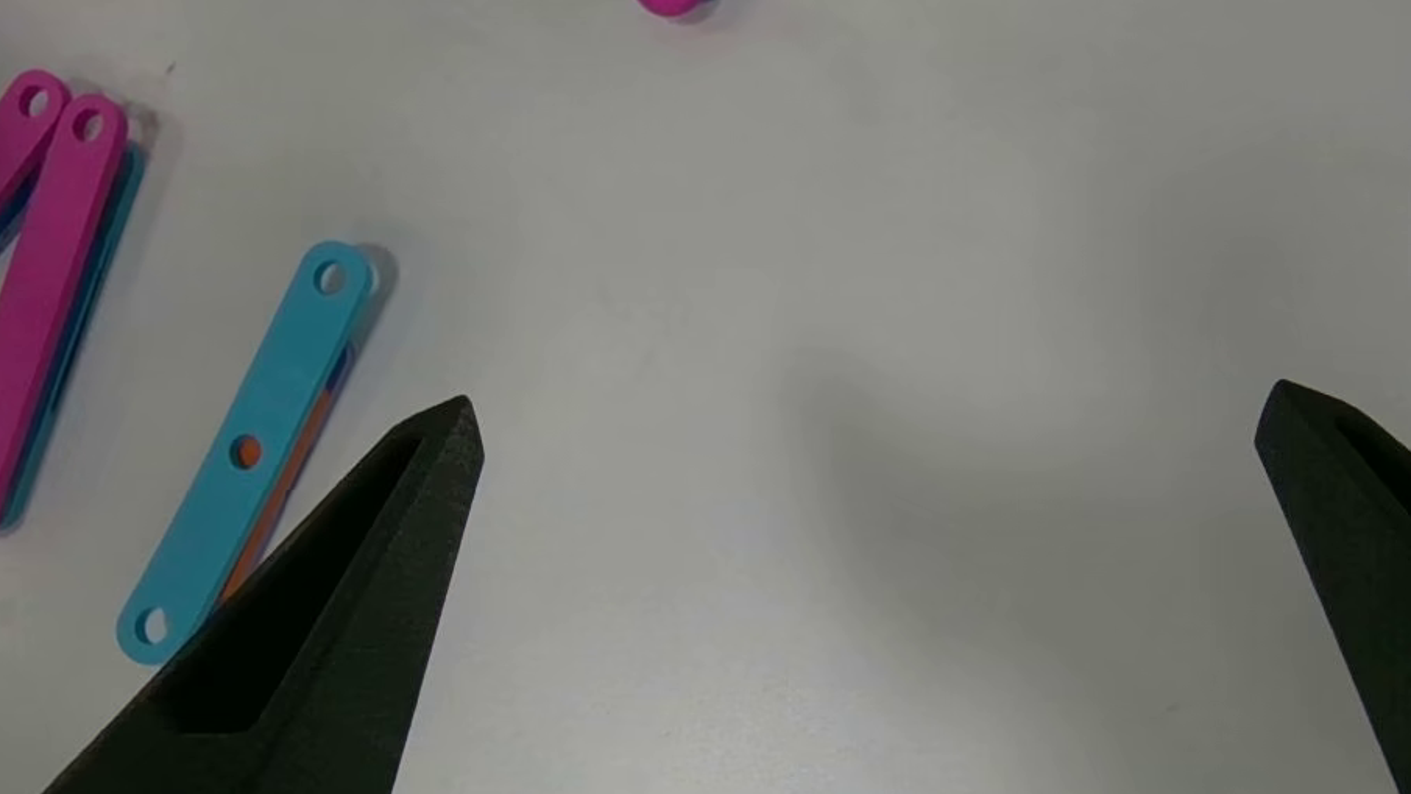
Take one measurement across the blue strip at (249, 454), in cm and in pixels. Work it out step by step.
Actual size ≈ 11.8 cm
Endpoints: (143, 662), (355, 250)
Apparent size = √((355 - 143)² + (662 - 250)²) = 463 px
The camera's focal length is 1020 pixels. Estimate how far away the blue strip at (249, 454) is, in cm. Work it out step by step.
Depth = focal length · actual size / apparent size = 1020 · 11.8 / 463 = 26.0 cm
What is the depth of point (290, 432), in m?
0.260
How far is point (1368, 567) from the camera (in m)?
0.102
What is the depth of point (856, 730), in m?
0.239
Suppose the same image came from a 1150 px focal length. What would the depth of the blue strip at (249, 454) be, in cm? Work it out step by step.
Depth = focal length · actual size / apparent size = 1150 · 11.8 / 463 = 29.3 cm
